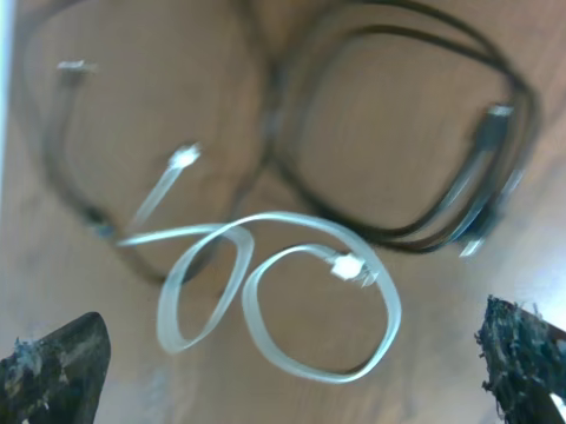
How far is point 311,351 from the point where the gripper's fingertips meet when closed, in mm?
240

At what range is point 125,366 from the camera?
43.3 centimetres

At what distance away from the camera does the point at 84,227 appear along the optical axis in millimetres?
423

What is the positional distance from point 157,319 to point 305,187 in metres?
0.221

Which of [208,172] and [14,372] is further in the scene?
[208,172]

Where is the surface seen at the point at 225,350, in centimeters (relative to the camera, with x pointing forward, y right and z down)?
(36.1, -5.4, 13.1)

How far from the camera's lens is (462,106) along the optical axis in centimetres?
23.8

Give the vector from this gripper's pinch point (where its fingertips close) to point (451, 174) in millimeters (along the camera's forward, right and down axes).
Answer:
(153, 109, -59)

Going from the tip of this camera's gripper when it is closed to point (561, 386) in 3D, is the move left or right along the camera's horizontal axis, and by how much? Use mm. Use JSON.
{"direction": "right", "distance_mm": 48}

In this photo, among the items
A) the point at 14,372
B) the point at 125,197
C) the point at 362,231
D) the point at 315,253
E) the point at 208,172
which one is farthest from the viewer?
the point at 125,197

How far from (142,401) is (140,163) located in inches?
10.61

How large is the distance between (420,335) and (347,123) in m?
0.161

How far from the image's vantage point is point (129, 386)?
437 mm

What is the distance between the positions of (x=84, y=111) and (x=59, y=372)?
38.2 cm

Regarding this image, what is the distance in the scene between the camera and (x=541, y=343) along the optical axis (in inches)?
2.78

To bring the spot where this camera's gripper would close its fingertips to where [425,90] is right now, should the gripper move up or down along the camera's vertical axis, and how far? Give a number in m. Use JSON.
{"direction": "up", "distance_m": 0.113}

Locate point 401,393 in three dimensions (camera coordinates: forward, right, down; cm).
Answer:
(29.0, 9.0, 13.9)

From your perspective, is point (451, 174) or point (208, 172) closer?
point (451, 174)

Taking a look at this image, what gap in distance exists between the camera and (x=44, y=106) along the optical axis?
41.9 centimetres

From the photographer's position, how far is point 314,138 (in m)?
0.285

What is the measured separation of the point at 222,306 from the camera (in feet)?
1.162

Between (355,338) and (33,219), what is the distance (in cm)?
40.7

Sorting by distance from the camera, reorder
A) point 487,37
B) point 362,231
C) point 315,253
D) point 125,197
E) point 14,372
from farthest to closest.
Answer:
point 125,197, point 315,253, point 362,231, point 487,37, point 14,372

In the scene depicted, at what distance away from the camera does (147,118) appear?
0.355m

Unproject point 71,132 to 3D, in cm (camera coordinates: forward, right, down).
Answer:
(40.6, -22.6, -8.5)

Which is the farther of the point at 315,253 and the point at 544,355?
the point at 315,253

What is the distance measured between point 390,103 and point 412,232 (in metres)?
0.090
